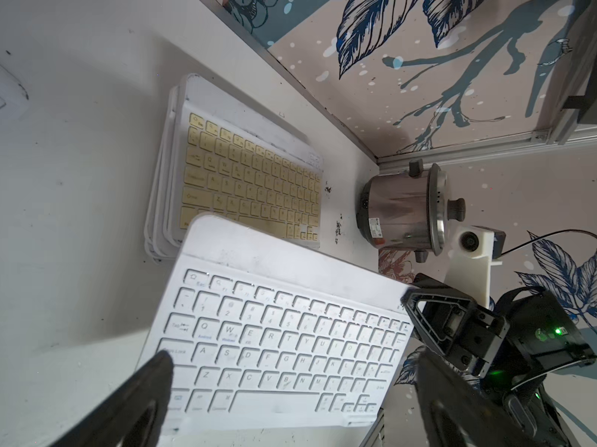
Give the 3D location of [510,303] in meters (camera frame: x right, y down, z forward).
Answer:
(0.267, 0.095, 0.325)

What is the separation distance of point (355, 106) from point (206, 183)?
45.1cm

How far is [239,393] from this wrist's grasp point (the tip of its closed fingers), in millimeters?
140

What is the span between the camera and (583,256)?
56.7 cm

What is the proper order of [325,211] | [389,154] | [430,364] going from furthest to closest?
[389,154], [325,211], [430,364]

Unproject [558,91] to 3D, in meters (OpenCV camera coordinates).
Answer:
(0.506, -0.241, 0.494)

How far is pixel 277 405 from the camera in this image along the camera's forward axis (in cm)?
22.1

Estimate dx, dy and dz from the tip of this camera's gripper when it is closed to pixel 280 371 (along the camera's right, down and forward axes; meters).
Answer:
(-0.014, 0.069, 0.118)

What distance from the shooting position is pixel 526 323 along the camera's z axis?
297 mm

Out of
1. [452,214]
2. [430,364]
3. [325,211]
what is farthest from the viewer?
[452,214]

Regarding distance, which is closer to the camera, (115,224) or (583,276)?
(115,224)

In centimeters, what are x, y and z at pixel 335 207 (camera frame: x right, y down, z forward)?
(8.0, -3.4, 55.1)

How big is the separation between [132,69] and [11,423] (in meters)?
0.26

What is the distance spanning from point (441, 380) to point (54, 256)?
0.24m

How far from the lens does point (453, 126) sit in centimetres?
63.4

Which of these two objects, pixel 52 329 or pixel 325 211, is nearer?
pixel 52 329

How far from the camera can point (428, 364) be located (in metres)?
0.09

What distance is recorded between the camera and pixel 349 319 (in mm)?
236

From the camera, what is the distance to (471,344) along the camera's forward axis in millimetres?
268

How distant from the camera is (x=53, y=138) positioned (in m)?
0.18

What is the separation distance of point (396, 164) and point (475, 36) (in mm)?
450

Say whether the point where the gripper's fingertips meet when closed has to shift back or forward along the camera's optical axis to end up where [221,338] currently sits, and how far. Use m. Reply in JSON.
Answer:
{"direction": "forward", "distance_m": 0.087}

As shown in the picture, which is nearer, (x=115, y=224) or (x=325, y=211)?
(x=115, y=224)

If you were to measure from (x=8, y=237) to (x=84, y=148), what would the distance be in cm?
7.6

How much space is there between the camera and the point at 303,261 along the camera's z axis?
19.9cm

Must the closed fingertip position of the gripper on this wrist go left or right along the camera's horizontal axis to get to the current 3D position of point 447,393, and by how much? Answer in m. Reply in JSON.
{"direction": "right", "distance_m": 0.047}

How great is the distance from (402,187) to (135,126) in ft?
1.75
